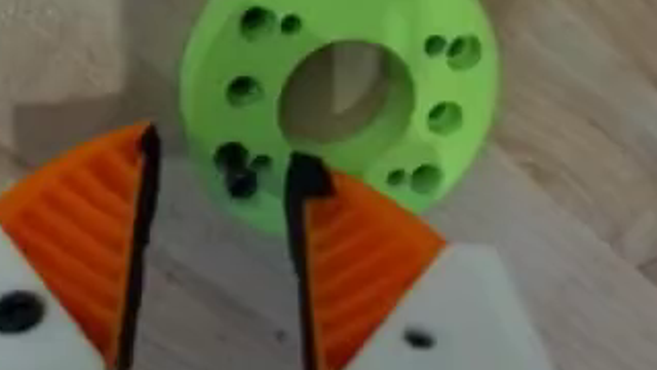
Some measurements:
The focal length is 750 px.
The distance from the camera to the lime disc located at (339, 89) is 9 in.
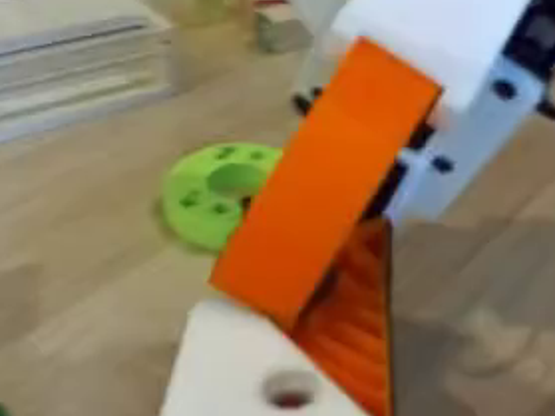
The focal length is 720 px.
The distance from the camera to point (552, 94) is 23 in.
